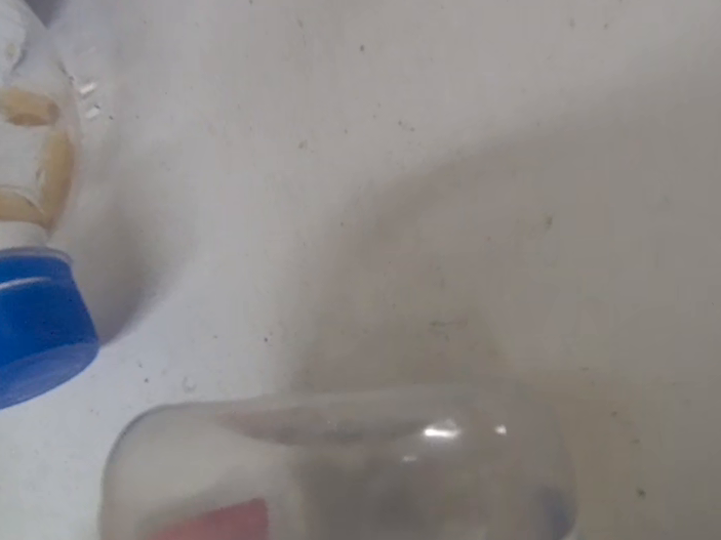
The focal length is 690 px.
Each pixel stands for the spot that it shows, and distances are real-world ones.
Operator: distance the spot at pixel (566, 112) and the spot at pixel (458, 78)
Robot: roughly 2.2 centimeters
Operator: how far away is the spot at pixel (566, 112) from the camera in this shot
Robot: roughly 13.7 centimeters
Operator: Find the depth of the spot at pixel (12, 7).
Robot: roughly 14.3 centimeters
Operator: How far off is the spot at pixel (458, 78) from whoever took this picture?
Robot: roughly 14.3 centimeters
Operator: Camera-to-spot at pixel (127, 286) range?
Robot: roughly 15.6 centimeters
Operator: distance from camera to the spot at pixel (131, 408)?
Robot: roughly 15.1 centimeters
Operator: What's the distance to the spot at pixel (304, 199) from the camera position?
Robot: roughly 14.7 centimeters
